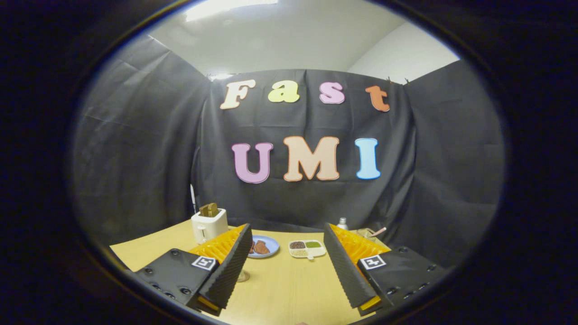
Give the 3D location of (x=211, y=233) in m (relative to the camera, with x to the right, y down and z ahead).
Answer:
(-0.343, 0.316, 0.501)

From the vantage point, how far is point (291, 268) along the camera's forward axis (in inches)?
16.19

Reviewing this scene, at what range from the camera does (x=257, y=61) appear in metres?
1.493

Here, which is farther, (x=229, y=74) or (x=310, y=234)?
(x=229, y=74)

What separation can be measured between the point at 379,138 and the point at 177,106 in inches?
56.99

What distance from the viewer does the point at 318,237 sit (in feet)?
2.238

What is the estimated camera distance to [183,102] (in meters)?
0.805

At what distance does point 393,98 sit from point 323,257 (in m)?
1.194

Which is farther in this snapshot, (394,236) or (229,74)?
(229,74)

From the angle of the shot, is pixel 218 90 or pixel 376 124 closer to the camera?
pixel 376 124

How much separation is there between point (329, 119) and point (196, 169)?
3.545 ft

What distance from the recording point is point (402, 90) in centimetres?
72.4

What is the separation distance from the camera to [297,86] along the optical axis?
0.897m

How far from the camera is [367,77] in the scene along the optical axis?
31.41 inches

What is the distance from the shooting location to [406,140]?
28.64 inches

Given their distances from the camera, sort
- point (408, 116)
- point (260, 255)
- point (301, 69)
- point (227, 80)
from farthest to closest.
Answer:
point (227, 80)
point (301, 69)
point (408, 116)
point (260, 255)

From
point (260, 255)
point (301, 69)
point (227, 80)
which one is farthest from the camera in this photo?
point (227, 80)

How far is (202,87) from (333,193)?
1.485 m

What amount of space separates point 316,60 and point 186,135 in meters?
2.124

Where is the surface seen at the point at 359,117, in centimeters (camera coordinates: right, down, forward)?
(43.1, -37.5, 82.3)

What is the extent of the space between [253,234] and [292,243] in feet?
0.809

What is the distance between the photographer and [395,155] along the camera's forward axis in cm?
74.6

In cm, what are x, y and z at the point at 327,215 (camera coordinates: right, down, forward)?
(22.0, 34.1, 86.8)
